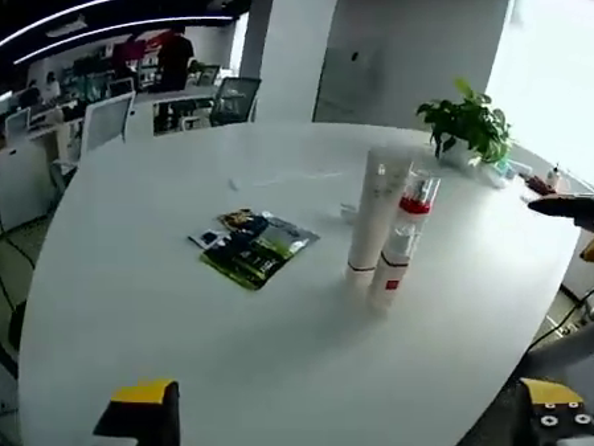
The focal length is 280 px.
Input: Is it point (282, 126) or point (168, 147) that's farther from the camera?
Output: point (282, 126)
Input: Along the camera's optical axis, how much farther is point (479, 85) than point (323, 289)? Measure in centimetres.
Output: roughly 160.4 cm
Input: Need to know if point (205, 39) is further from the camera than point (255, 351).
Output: yes
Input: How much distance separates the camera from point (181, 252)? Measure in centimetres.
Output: roughly 40.4 cm
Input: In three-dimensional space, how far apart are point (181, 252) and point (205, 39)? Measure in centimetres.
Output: roughly 626.7 cm
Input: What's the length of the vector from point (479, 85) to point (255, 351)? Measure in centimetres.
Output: roughly 279.2 cm
